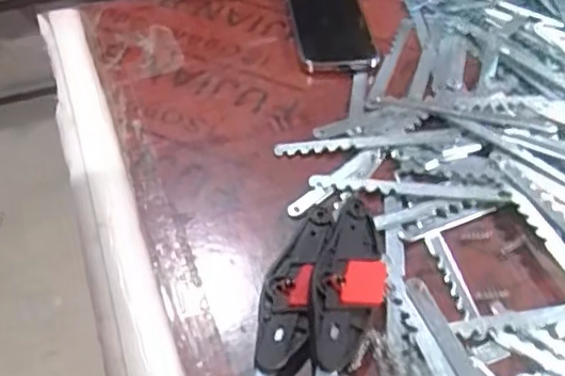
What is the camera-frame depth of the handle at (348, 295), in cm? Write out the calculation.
Edge pixels: (361, 200), (337, 373)
Actual span across the view ≈ 11.1 cm
Span in the image = √((361 - 337)² + (373 - 200)²) = 175 px
Focal length ≈ 670 px
Depth = focal length · actual span / span in the image = 670 · 11.1 / 175 = 42.5 cm
